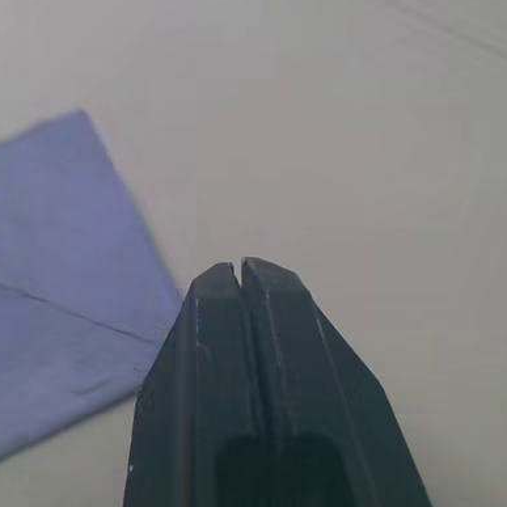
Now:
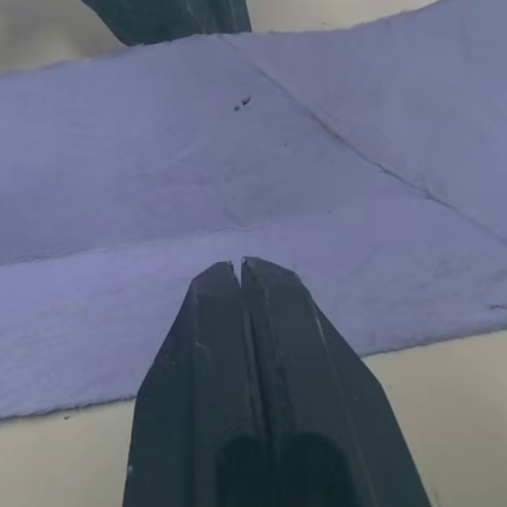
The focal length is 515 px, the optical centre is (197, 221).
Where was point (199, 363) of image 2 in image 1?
on the gripper
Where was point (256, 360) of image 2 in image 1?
on the gripper
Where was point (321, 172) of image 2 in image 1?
out of view
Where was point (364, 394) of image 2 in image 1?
on the gripper
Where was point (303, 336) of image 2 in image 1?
on the gripper
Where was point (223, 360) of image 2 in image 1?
on the gripper
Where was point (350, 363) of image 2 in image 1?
on the gripper
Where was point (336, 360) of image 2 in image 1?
on the gripper
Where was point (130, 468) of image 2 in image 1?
on the gripper
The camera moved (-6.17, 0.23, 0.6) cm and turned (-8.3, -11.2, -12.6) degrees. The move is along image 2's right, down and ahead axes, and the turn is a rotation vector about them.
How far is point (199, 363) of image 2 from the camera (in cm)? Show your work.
Same point in image 1: it moves with the camera, so can't triangulate
Depth ≈ 6.5 cm
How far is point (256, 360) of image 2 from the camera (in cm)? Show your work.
Same point in image 1: it moves with the camera, so can't triangulate
Depth ≈ 6.7 cm
